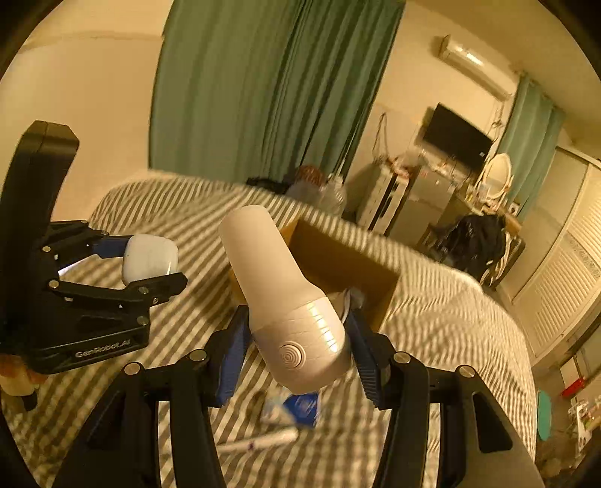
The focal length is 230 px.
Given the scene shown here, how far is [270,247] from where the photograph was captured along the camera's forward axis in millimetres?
120

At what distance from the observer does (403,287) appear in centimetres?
48.5

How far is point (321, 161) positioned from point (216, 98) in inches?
56.99

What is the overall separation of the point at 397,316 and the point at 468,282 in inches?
16.52

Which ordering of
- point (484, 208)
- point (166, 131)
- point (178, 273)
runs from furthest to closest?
point (484, 208)
point (166, 131)
point (178, 273)

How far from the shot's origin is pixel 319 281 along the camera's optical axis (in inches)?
18.26

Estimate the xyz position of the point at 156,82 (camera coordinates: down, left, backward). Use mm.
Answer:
(-644, 546, -572)

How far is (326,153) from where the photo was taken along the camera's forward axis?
224.9 cm

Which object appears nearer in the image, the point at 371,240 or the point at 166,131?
the point at 371,240

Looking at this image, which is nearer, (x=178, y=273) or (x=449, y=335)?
(x=178, y=273)

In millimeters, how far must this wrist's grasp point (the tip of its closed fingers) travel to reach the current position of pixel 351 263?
310

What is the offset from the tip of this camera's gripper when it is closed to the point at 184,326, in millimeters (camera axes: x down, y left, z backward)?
(71, 168, -162)

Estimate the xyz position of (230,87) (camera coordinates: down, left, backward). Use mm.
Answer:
(-1015, 433, -1123)

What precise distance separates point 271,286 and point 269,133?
2.315 m

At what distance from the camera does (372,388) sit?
0.071 metres

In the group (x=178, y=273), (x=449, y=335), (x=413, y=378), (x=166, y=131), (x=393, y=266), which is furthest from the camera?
(x=166, y=131)

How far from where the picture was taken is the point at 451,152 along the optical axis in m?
1.769

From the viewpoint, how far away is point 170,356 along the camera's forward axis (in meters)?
0.256

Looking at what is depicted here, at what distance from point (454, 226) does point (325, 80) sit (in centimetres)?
174.2

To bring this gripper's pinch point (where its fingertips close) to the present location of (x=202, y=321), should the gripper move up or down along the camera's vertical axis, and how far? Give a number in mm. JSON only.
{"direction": "down", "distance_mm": 70}

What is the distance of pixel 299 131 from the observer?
2.131 m

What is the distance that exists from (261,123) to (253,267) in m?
2.193

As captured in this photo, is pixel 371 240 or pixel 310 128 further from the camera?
pixel 310 128

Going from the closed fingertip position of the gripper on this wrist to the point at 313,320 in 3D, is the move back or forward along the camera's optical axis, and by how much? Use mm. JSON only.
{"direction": "back", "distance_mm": 34}

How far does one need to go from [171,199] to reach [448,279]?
787mm

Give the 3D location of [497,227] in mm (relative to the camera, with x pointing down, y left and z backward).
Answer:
(-157, -1266, -1082)

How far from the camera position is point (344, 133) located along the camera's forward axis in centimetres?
207.1
